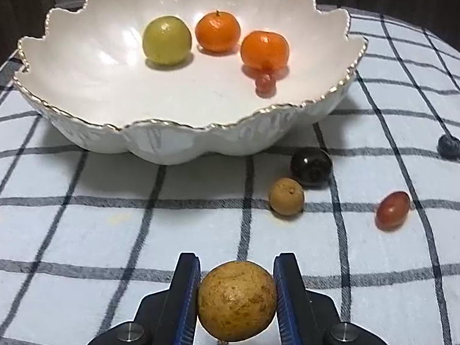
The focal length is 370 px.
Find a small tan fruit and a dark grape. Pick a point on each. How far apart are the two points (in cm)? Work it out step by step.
Small tan fruit: pixel (286, 195), depth ≈ 21.7 cm
Dark grape: pixel (310, 166), depth ≈ 23.4 cm
Gap across the image ≈ 2.5 cm
Depth gap = 23.4 - 21.7 = 1.7 cm
Straight-line distance = sqrt(gap across the image^2 + depth gap^2) = sqrt(2.5^2 + 1.7^2) = 3.0 cm
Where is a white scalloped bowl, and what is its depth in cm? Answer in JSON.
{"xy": [97, 99], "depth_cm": 30.0}
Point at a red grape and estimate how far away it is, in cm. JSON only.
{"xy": [392, 210], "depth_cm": 21.3}
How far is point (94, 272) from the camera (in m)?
0.20
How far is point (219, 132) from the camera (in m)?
0.20
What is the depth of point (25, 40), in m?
0.26
